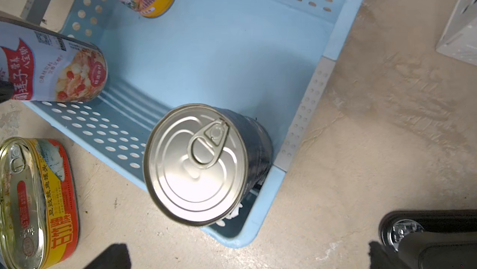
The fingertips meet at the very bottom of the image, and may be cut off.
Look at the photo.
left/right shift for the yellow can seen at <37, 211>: left by 24 centimetres
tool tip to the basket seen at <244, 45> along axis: 22 centimetres
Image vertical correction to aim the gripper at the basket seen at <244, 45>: up
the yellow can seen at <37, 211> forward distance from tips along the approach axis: 15 centimetres
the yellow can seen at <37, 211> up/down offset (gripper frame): down by 13 centimetres
